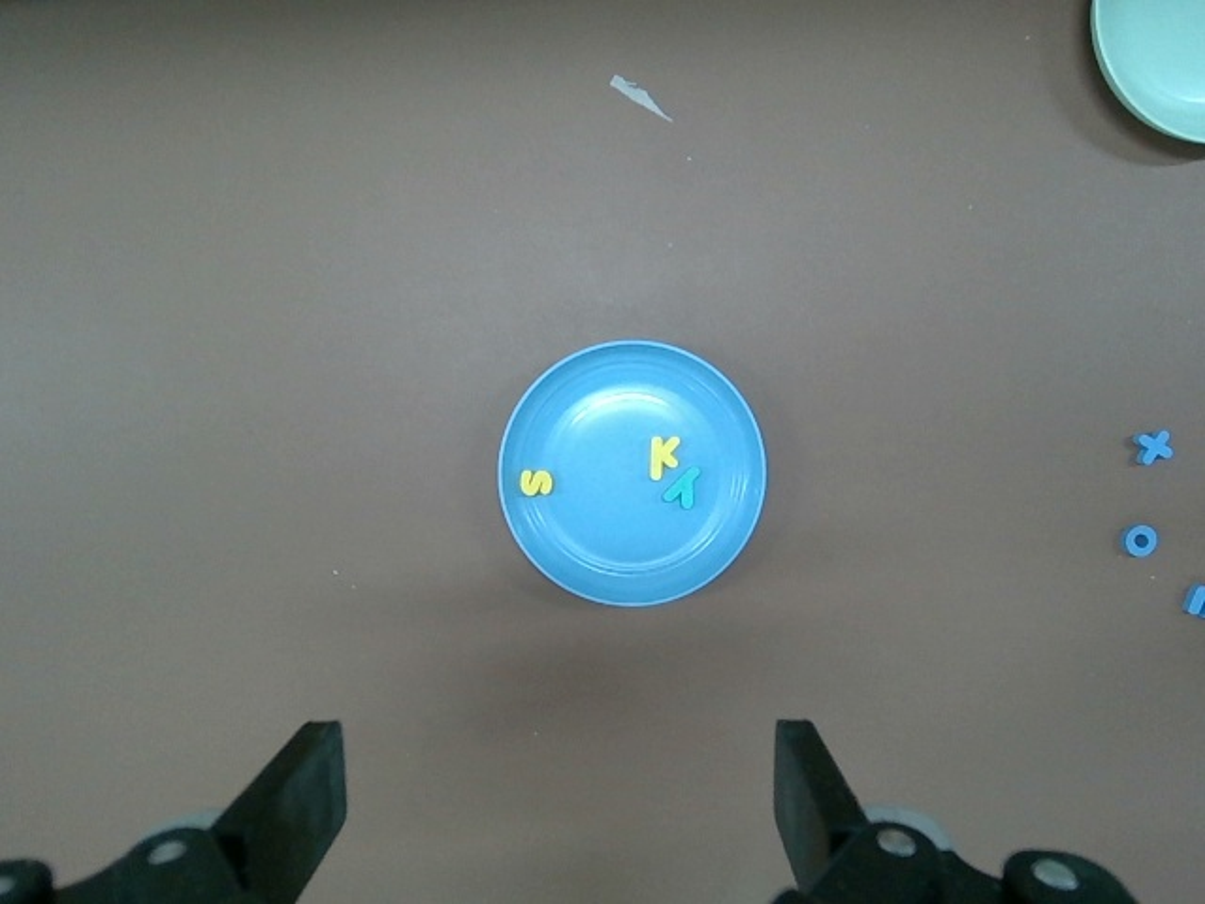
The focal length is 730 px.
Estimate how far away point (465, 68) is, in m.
0.537
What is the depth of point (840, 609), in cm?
57.4
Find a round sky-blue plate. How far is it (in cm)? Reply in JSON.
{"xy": [603, 405], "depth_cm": 55.2}
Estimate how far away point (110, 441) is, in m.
0.555
